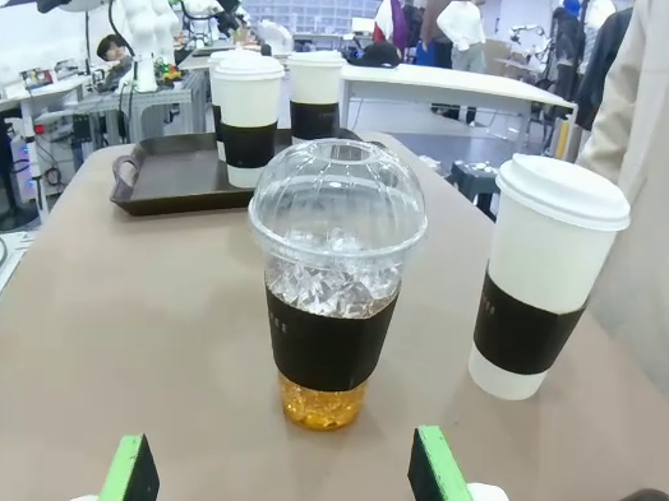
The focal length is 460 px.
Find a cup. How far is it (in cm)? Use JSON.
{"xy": [336, 204], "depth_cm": 20.2}
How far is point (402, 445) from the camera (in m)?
0.289
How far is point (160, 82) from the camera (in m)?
2.096
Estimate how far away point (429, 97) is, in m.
1.807
